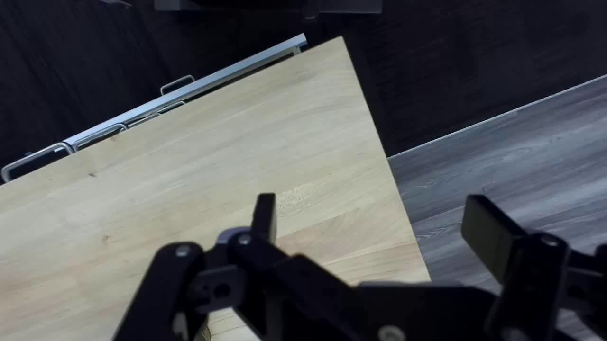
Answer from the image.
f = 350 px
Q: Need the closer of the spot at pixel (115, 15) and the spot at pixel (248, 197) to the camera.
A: Of the spot at pixel (115, 15) and the spot at pixel (248, 197), the one in front from the camera's view is the spot at pixel (248, 197).
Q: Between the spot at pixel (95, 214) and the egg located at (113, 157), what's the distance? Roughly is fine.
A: I'd need a view that shows the egg, and this one doesn't.
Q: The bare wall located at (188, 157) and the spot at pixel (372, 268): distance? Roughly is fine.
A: No bare wall in view, so I can't say.
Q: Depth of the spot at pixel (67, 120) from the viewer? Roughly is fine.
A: In this image, the depth of the spot at pixel (67, 120) is roughly 129 cm.
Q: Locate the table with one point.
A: (284, 142)
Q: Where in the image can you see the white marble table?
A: I don't see any white marble table in this image.
